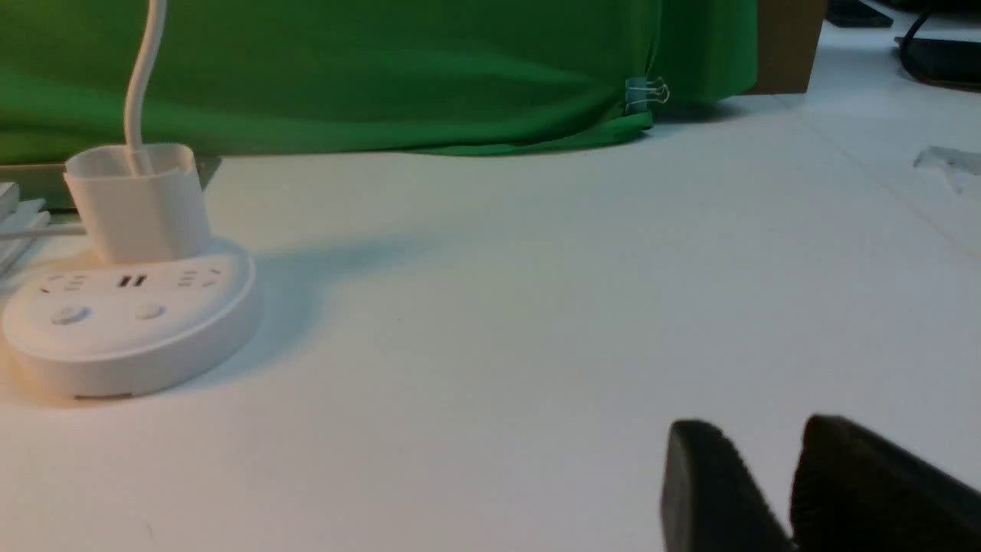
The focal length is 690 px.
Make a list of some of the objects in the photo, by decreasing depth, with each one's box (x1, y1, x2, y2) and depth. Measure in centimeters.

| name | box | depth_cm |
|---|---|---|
| black electronic device | [897, 0, 981, 90] | 81.1 |
| brown cardboard box | [746, 0, 827, 94] | 70.6 |
| green cloth | [0, 0, 756, 163] | 60.7 |
| white power adapter | [2, 0, 261, 398] | 37.9 |
| white power strip | [3, 240, 262, 398] | 36.0 |

